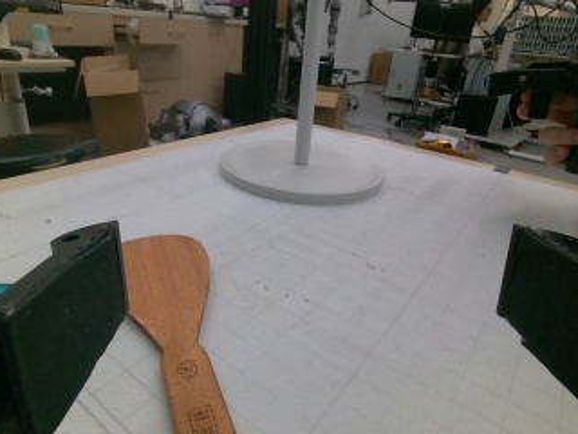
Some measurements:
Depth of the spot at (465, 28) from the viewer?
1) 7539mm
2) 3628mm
2
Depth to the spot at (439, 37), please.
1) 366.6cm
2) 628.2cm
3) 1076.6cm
1
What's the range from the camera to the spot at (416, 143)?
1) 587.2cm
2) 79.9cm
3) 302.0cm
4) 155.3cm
3
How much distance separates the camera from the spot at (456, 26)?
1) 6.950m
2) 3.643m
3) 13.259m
2
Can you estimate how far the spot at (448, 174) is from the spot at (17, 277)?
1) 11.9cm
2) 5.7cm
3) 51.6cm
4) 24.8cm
3
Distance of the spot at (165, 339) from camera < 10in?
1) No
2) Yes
2
